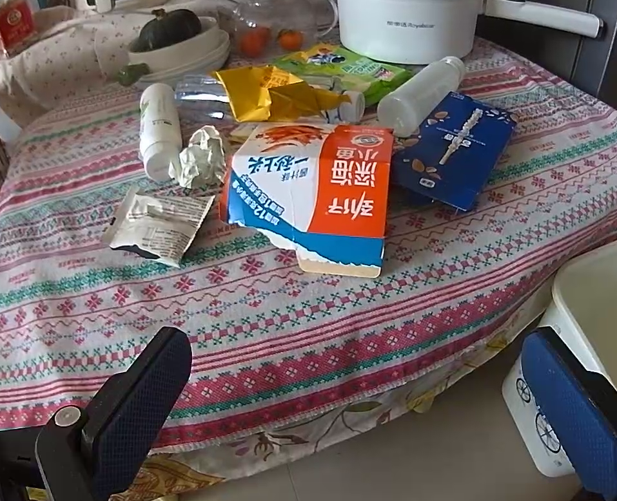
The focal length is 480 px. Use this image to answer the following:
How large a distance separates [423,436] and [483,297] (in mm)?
314

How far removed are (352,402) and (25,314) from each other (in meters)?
0.294

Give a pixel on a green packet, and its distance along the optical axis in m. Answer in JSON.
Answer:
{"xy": [345, 65], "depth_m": 0.509}

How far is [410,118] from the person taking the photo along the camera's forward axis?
38.9cm

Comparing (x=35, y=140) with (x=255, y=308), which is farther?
(x=35, y=140)

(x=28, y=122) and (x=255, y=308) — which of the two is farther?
(x=28, y=122)

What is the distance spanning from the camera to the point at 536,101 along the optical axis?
44.9 centimetres

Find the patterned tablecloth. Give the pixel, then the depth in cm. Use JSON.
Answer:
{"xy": [255, 330], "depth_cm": 27.7}

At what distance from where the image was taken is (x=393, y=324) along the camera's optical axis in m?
0.276

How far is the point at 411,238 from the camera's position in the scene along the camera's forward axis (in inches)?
12.72

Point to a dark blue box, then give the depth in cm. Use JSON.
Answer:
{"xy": [450, 150], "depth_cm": 35.4}

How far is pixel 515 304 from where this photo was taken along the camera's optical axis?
29.9cm

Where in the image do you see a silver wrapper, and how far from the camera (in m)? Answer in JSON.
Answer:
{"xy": [158, 224], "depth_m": 0.336}

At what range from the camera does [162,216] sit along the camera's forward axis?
0.346 meters

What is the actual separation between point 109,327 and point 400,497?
415 mm

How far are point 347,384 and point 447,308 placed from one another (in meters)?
0.091

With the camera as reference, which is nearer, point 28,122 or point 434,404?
point 434,404

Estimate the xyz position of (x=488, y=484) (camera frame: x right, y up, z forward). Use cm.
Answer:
(23.1, -32.7, 43.7)

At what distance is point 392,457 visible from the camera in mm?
486

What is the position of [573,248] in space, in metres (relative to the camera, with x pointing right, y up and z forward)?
(0.240, -0.002, 0.307)

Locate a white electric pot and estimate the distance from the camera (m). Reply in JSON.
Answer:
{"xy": [402, 1], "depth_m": 0.436}

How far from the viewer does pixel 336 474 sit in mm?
481

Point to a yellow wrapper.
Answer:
[267, 91]
